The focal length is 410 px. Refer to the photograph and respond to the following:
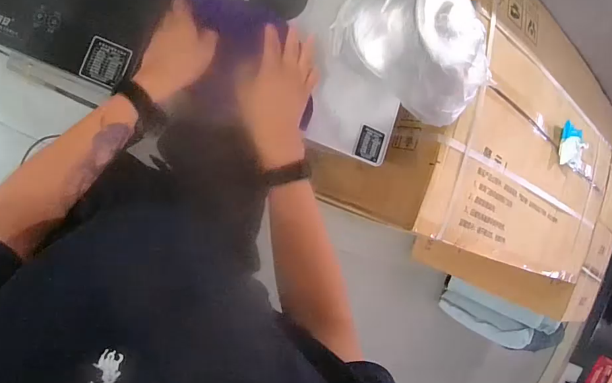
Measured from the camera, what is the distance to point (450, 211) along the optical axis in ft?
2.45

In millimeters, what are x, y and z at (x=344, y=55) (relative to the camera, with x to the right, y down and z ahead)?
(61, -199, 584)

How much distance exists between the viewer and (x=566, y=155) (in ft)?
2.99

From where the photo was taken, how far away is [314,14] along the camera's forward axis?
0.56 m

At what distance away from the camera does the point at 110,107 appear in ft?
1.20

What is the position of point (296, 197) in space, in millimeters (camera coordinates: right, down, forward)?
(-11, 6, 460)

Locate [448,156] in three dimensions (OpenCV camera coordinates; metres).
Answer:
(0.263, -0.053, 0.713)

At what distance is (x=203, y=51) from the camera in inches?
17.43

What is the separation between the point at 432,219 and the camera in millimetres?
727

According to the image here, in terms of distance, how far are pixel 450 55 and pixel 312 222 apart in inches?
9.76

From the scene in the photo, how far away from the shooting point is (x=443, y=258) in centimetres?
200.4

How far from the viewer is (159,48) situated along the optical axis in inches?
17.07

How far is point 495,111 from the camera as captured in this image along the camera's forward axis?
0.76 metres
